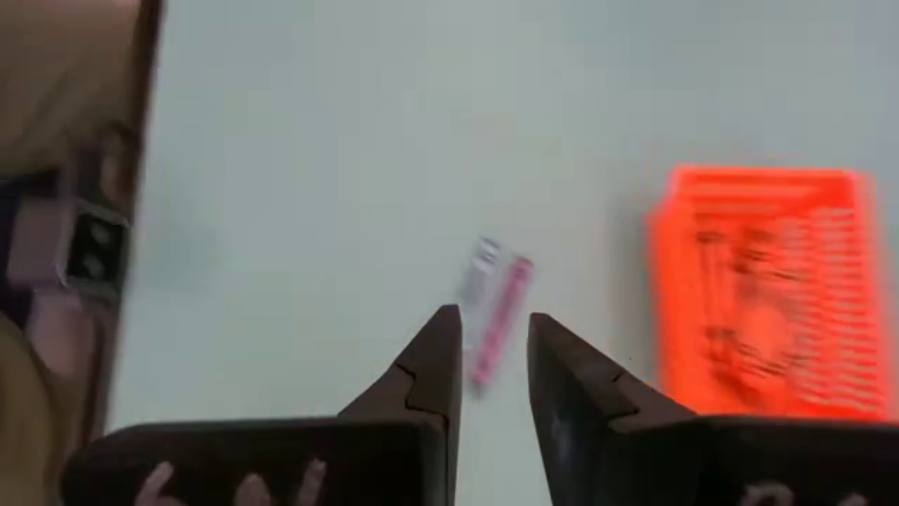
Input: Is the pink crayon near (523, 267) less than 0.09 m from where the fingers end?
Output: No.
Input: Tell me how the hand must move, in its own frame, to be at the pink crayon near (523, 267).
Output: Right by 0.030 m / down by 0.051 m / forward by 0.168 m.
